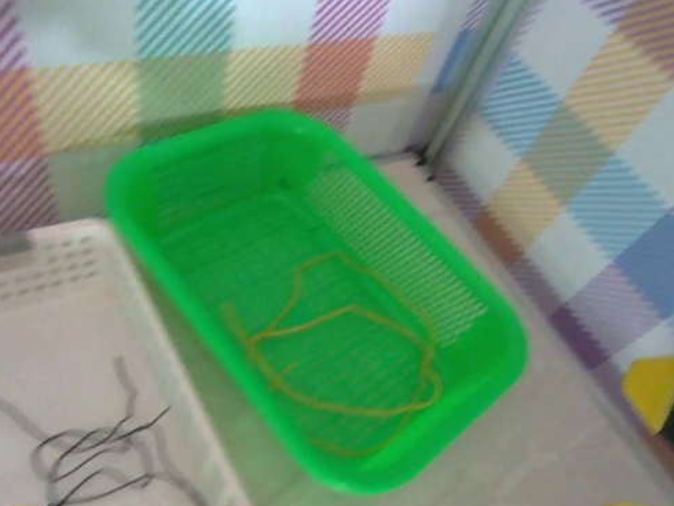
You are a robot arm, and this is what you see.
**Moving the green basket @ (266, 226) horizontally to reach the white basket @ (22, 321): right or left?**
left

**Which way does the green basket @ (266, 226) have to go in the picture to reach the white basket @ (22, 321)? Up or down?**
down

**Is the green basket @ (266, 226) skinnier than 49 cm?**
yep

